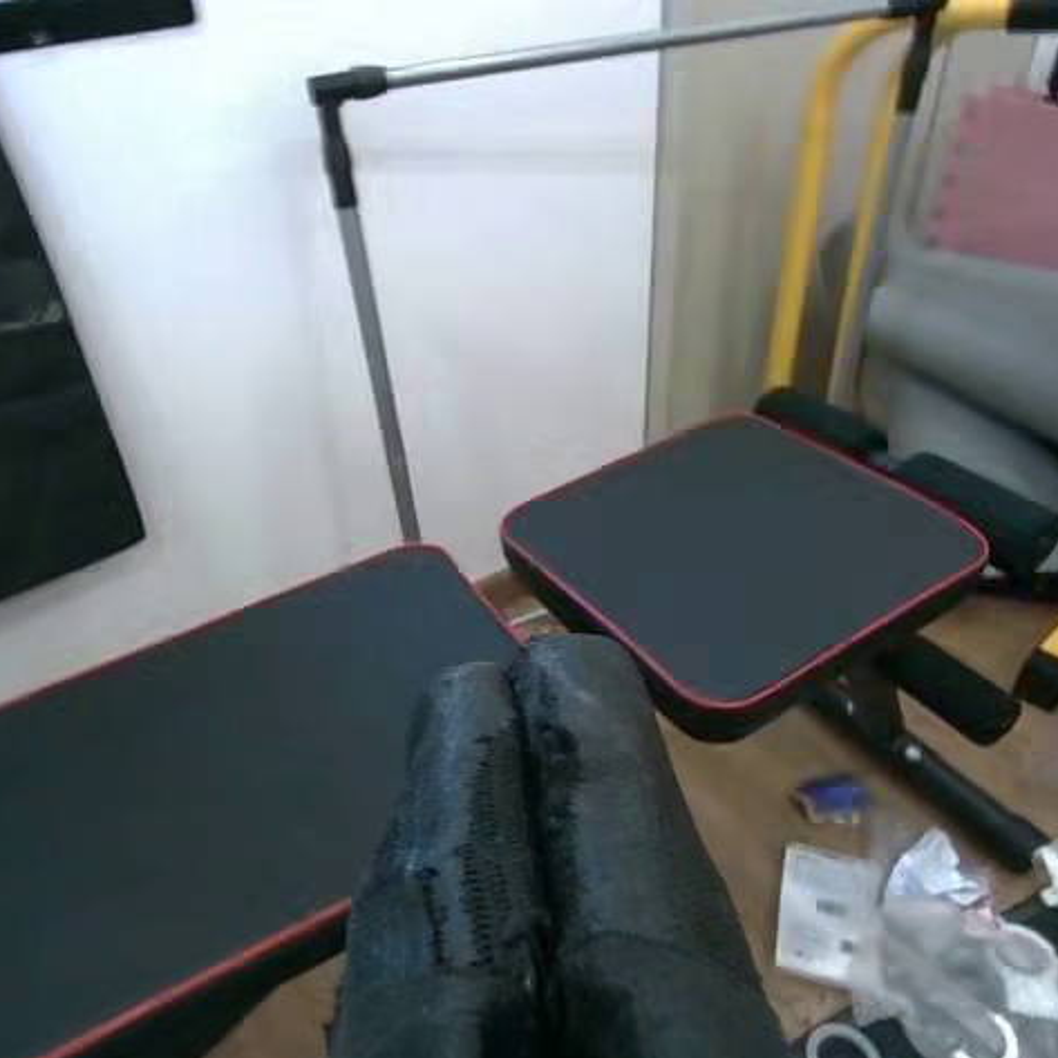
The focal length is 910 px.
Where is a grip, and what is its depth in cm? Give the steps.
Pixel: (922, 669)
Edge pixels: (932, 710), (964, 664)
Size in pixels = √((964 − 932)² + (710 − 664)²) = 56 px
Physical size ≈ 5.5 cm
Depth = focal length × physical size ÷ size in pixels = 910 × 5.5 ÷ 56 = 89.4 cm
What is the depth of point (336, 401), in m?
1.057
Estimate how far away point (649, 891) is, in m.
0.064
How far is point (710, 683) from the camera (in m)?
0.613
